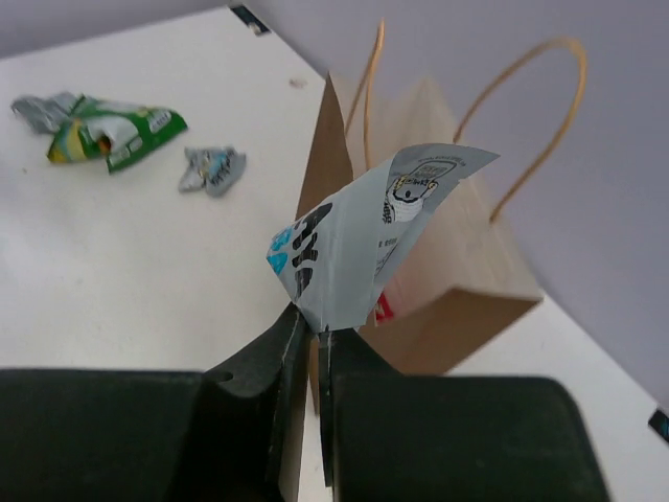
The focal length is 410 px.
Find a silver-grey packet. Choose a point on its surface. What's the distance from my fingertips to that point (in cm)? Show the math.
Where the fingertips would meet: pixel (317, 302), depth ≈ 14.9 cm
Silver-grey packet: pixel (336, 258), depth ≈ 10.7 cm
Ahead = object depth - fingertip depth = 10.7 - 14.9 = -4.2 cm
Right of the fingertips ≈ 0.7 cm
Down from the fingertips ≈ -1.6 cm
Total distance = sqrt(ahead^2 + right^2 + down^2) = sqrt((-4.2)^2 + 0.7^2 + (-1.6)^2) = 4.5 cm
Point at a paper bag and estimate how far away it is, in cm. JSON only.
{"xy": [444, 298], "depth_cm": 23.8}
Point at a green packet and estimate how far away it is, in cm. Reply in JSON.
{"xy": [121, 133], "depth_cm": 54.1}
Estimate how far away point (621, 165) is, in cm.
42.3
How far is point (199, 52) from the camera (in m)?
0.736
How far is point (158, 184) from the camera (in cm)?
57.0
